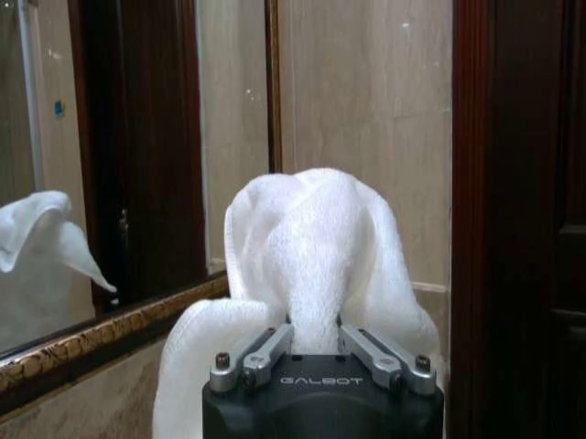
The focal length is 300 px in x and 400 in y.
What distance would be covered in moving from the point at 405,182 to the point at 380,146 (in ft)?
0.281

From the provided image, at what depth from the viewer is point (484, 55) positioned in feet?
1.815

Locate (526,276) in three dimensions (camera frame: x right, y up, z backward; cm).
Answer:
(49.8, -8.7, -63.4)

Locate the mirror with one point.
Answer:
[101,182]

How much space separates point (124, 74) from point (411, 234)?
125.2 cm

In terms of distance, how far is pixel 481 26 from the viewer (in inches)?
21.83

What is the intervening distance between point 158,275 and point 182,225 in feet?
0.739

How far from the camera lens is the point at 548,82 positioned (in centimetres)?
59.3

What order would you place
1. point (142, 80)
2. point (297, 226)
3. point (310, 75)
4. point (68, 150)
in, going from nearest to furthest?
1. point (297, 226)
2. point (310, 75)
3. point (142, 80)
4. point (68, 150)

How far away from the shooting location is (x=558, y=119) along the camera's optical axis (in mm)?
590

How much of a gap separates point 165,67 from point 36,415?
1034 mm

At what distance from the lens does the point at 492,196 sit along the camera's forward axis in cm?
65.1

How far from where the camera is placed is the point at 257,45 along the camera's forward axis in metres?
0.842

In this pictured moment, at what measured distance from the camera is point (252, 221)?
10.65 inches

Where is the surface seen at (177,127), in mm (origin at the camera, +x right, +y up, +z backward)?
(-445, 270, -1124)

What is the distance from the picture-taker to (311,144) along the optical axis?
0.787m

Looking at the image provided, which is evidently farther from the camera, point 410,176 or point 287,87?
point 287,87

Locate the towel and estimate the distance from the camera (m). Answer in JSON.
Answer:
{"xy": [312, 246], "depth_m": 0.220}
